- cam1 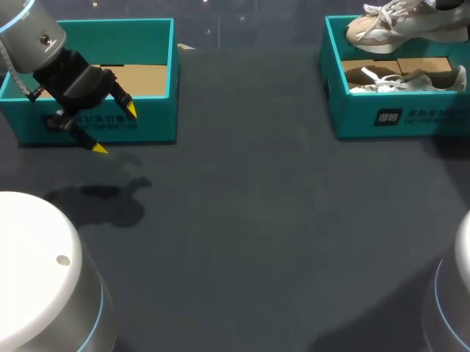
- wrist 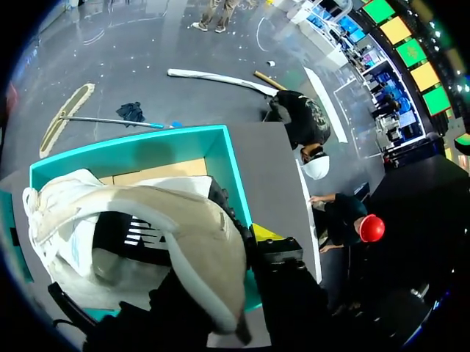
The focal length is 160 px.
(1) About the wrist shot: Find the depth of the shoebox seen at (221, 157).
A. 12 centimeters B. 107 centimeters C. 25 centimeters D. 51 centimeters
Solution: C
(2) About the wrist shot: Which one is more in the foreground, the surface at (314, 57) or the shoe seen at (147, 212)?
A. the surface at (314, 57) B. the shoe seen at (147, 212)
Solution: B
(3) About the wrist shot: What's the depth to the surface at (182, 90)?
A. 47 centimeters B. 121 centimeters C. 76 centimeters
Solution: B
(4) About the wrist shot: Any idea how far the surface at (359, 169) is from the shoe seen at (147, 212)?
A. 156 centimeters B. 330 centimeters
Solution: B
